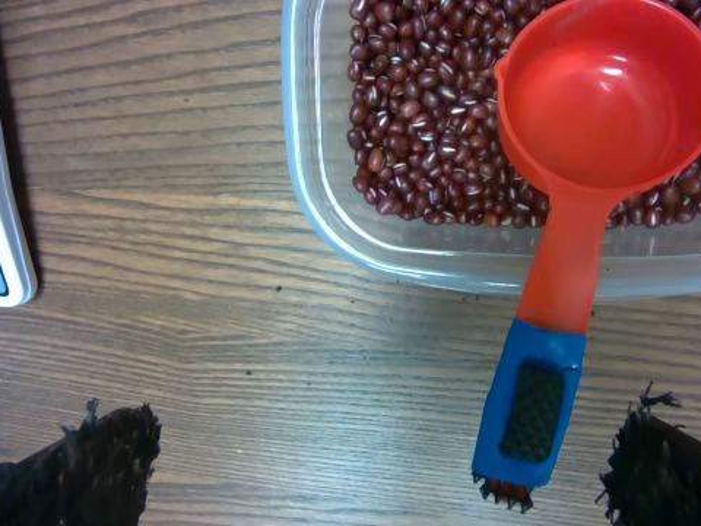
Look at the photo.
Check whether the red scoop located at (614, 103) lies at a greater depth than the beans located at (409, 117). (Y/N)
N
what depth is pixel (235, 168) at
9.3 inches
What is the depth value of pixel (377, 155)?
6.8 inches
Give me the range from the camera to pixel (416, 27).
6.5 inches
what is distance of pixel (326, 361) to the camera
9.6 inches
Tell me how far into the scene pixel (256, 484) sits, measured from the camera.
10.7 inches
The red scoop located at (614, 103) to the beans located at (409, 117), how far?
2.8 inches
